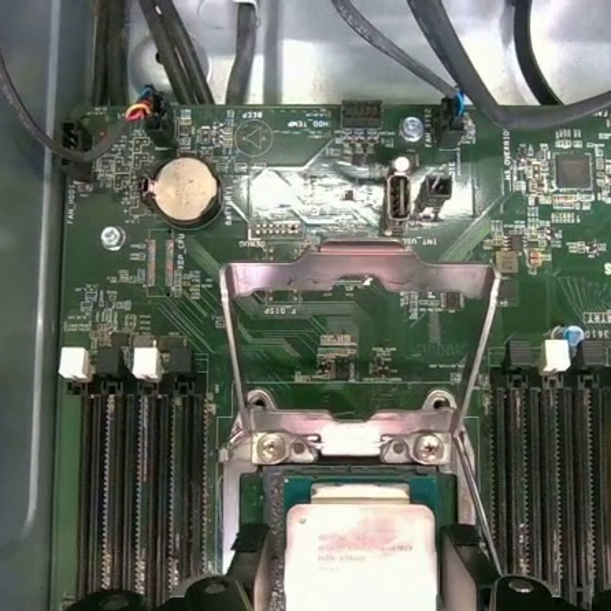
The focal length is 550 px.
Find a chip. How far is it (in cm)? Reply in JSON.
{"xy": [570, 165], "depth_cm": 17.2}
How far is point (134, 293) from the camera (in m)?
0.169
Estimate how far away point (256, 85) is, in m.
0.191
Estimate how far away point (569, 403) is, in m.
0.162
